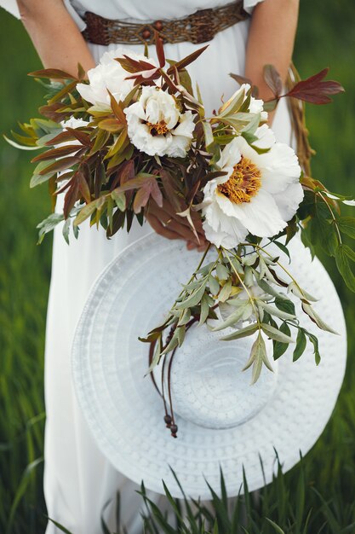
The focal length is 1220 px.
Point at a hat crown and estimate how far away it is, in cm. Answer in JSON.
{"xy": [216, 380], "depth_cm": 200.0}
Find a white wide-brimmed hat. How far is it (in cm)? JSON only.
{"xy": [197, 380], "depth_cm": 198.5}
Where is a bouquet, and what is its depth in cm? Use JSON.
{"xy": [198, 187], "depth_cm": 175.3}
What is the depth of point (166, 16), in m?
2.045
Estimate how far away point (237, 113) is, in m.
1.723
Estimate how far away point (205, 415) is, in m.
1.989
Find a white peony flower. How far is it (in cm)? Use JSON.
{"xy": [252, 191], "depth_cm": 175.1}
